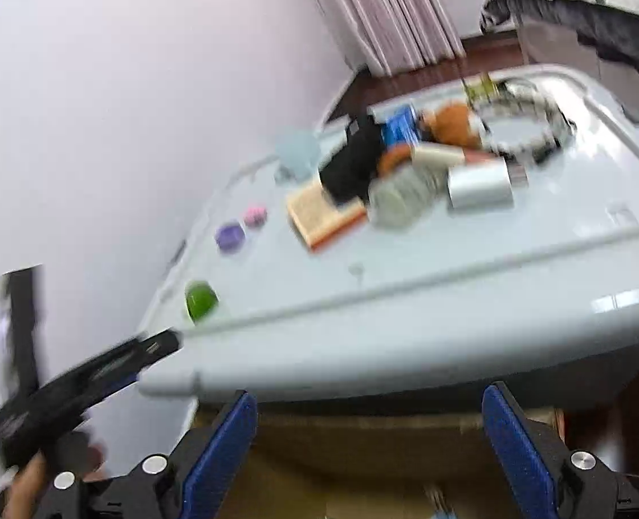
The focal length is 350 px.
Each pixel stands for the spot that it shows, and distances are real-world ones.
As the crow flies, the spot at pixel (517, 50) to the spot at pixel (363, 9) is 898 millimetres.
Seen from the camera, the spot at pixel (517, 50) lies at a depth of 1500 millimetres.
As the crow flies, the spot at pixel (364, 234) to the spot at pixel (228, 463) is 261 millimetres.
